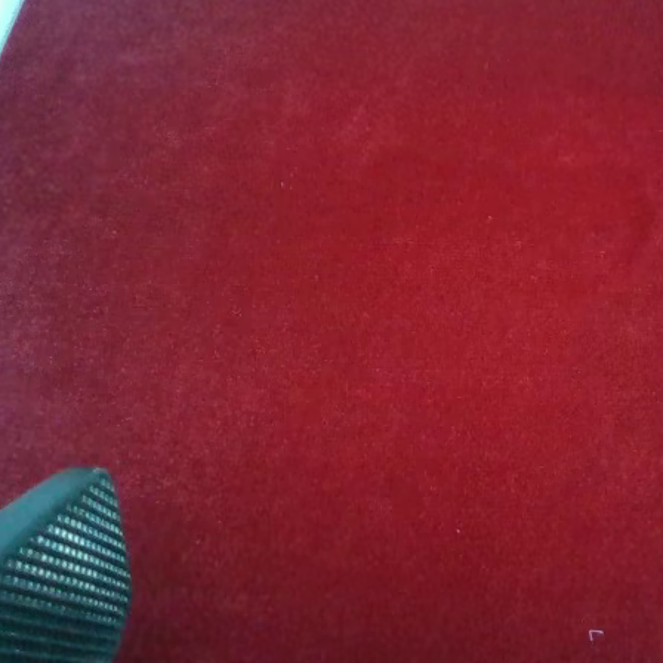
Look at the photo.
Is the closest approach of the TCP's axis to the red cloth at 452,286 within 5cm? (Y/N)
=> N
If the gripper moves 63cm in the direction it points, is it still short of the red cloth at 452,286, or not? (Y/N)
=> N
